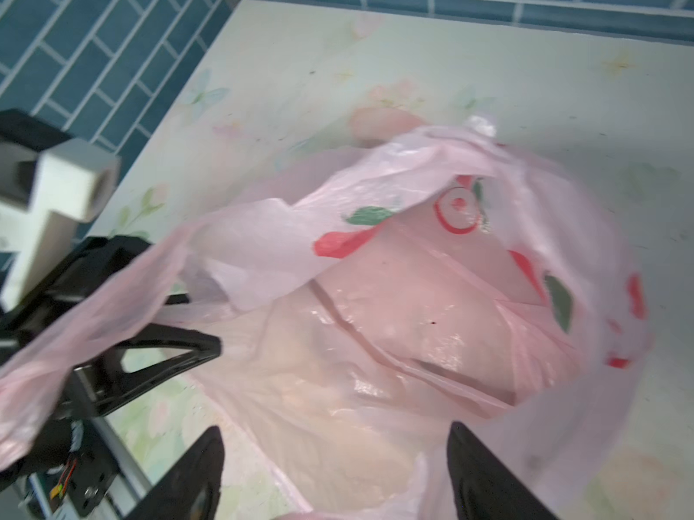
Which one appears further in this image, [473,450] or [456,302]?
[456,302]

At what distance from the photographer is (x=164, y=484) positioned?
0.213 ft

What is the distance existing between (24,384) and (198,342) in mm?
79

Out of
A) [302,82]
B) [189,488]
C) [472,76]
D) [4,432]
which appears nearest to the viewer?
[189,488]

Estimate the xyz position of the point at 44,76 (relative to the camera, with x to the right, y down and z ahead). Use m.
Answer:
(-0.480, -0.271, 0.431)

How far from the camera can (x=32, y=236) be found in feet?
0.444

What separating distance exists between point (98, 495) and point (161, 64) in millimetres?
675

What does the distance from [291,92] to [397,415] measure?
1.538ft

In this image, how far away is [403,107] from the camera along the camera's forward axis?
41.9cm

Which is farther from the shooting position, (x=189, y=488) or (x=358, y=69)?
(x=358, y=69)

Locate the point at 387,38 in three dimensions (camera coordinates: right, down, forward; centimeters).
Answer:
(6.1, -32.0, 46.8)

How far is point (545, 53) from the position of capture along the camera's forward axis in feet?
1.298

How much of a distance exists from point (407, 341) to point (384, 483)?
128 mm

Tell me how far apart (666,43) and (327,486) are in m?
0.578

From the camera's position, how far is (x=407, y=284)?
33.7cm

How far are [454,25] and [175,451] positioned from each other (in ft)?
2.155

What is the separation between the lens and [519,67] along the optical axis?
39.7 centimetres

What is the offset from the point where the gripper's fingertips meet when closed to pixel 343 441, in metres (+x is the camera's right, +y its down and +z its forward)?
(0.002, 0.124, 0.206)

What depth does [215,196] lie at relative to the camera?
0.454 m

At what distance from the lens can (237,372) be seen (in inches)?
13.76

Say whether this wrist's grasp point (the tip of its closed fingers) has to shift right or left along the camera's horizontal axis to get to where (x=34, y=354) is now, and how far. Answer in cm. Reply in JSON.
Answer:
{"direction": "left", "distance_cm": 12.9}

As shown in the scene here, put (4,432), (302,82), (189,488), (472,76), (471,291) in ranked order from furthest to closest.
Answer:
(302,82), (472,76), (471,291), (4,432), (189,488)

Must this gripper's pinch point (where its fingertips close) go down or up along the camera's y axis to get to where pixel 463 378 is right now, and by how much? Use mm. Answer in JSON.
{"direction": "down", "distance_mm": 57}

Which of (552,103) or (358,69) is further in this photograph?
(358,69)

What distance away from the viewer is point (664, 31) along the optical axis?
35.2 centimetres

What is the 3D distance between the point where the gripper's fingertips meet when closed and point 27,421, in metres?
0.142

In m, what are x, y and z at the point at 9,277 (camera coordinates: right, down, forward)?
(-0.181, 0.009, 0.142)
